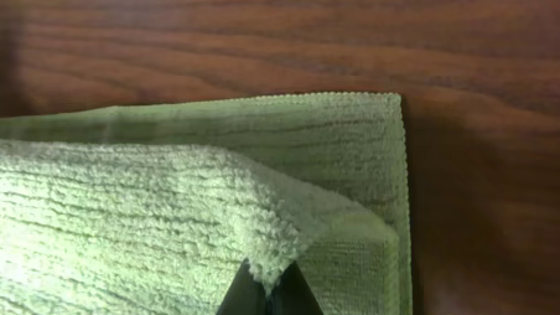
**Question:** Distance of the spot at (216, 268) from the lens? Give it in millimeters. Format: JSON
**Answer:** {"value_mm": 152}

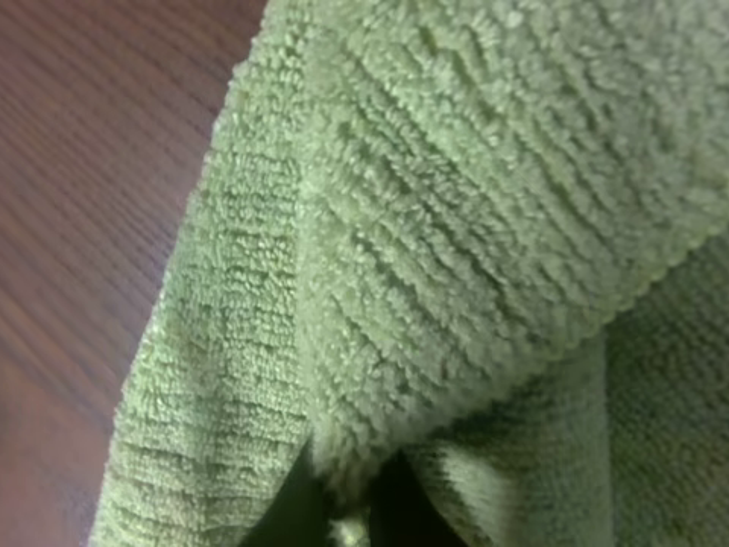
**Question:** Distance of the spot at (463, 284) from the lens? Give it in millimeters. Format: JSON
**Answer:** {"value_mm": 78}

